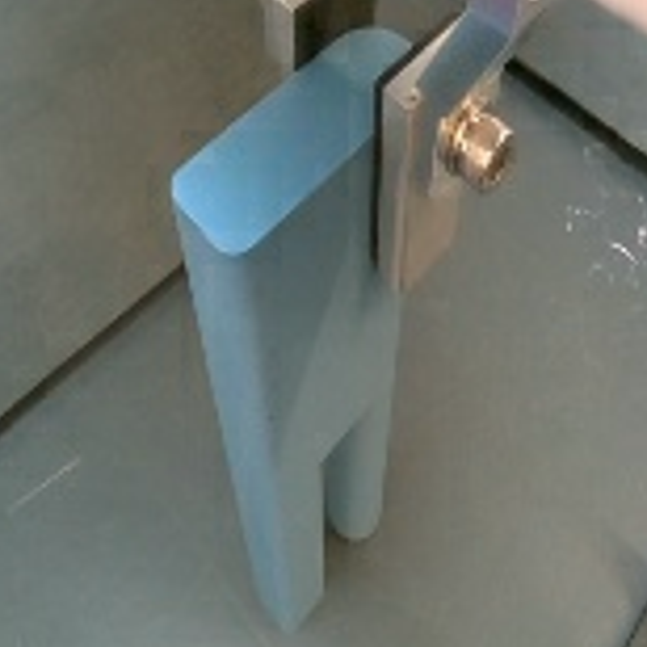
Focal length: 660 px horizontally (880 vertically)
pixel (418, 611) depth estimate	22.9 centimetres
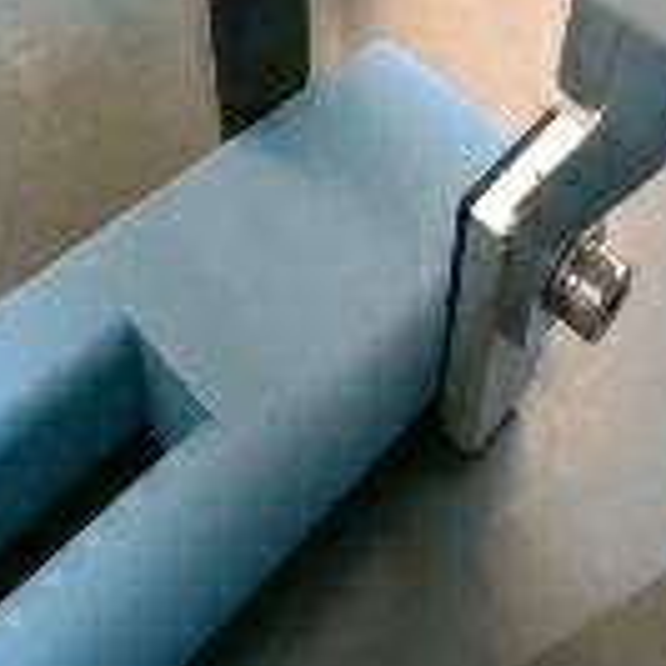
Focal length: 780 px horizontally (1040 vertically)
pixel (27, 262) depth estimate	16.0 centimetres
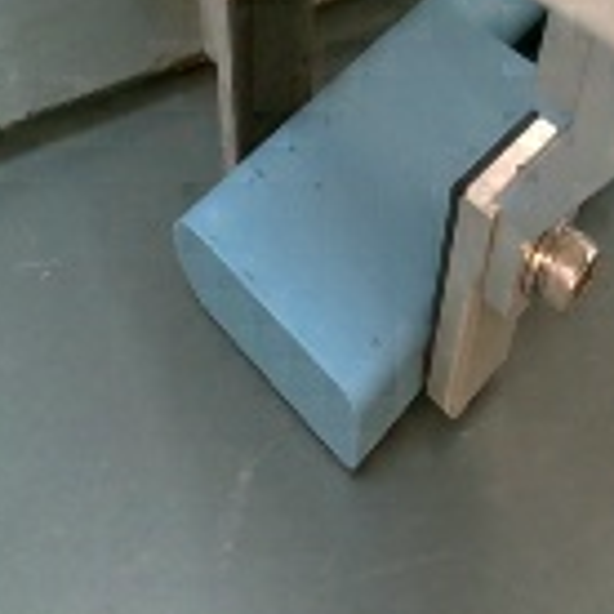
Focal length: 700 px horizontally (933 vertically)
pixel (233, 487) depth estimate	13.4 centimetres
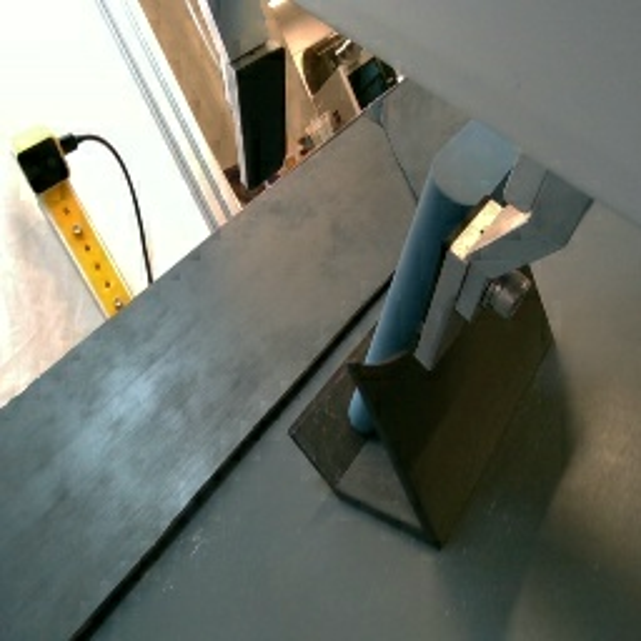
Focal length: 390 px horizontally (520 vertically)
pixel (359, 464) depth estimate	23.4 centimetres
